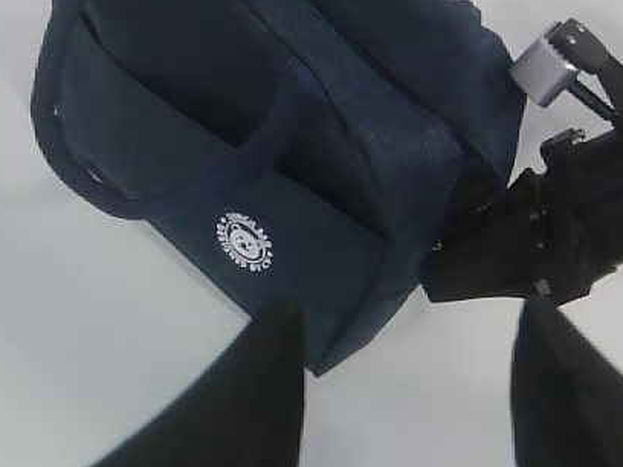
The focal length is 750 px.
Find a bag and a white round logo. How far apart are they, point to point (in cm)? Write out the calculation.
Bag: pixel (261, 87), depth ≈ 30.2 cm
White round logo: pixel (245, 240), depth ≈ 35.3 cm
Difference in the image plane ≈ 6.9 cm
Depth difference = 35.3 - 30.2 = 5.1 cm
Straight-line distance = sqrt(difference in the image plane^2 + depth difference^2) = sqrt(6.9^2 + 5.1^2) = 8.6 cm
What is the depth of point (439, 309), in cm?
46.1
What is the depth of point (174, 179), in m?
0.35
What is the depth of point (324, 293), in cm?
34.1
